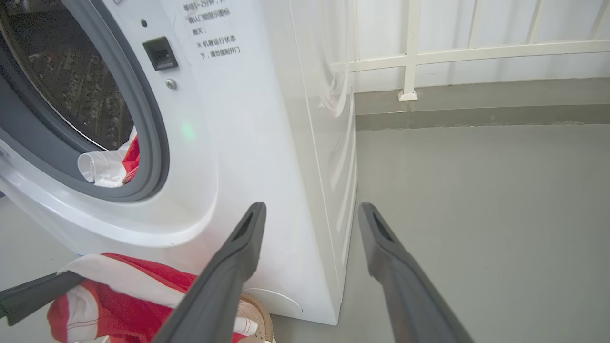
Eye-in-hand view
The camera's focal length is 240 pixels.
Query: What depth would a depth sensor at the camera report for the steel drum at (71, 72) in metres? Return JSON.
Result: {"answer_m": 0.466}
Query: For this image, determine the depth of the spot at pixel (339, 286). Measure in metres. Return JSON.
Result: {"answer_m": 0.423}
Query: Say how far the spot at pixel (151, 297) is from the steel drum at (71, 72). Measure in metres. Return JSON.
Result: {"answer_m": 0.539}
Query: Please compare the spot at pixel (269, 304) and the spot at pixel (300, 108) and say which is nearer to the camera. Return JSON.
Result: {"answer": "spot at pixel (300, 108)"}
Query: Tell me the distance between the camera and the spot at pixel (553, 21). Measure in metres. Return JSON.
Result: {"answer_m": 0.771}
